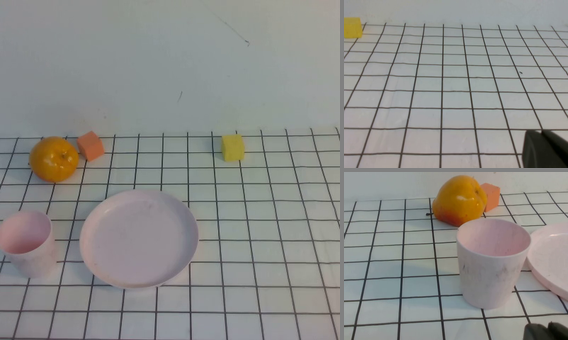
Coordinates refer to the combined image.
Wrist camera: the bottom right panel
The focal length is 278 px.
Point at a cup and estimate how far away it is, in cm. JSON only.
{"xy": [493, 267], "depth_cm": 27.3}
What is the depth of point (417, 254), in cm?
41.5
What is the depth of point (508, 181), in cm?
56.1
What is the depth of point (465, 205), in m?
0.44
